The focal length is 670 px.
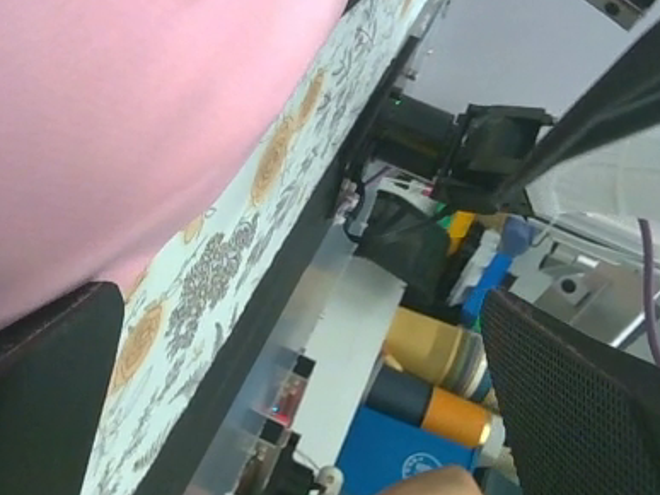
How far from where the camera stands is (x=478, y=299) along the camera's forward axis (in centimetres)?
337.3

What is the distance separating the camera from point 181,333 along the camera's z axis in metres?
0.265

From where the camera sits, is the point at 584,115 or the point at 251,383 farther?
the point at 251,383

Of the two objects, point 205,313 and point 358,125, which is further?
point 358,125

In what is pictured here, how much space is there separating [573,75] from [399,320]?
7.918ft

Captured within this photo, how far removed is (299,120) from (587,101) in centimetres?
13.8

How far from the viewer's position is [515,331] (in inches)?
4.95

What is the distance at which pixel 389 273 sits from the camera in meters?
3.074

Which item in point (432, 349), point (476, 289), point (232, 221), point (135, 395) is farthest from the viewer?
point (476, 289)

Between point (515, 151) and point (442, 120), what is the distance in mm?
71

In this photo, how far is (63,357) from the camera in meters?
0.117

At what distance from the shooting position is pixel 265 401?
0.729 m

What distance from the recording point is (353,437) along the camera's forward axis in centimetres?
283.1

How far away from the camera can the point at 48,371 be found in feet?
0.359

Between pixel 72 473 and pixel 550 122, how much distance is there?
47.5 cm

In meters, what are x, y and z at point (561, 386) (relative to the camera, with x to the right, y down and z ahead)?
(0.035, 0.021, 0.104)

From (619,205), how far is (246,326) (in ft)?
0.949

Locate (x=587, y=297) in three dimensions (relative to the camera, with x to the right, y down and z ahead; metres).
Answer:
(0.425, 0.082, 1.126)

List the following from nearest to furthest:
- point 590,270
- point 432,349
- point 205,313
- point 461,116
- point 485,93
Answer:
point 205,313
point 461,116
point 485,93
point 590,270
point 432,349

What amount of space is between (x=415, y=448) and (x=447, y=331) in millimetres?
570

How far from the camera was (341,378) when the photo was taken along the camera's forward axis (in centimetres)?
294.7

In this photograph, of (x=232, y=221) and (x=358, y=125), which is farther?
(x=358, y=125)

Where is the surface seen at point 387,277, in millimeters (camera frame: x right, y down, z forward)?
(263, 134, 3090)
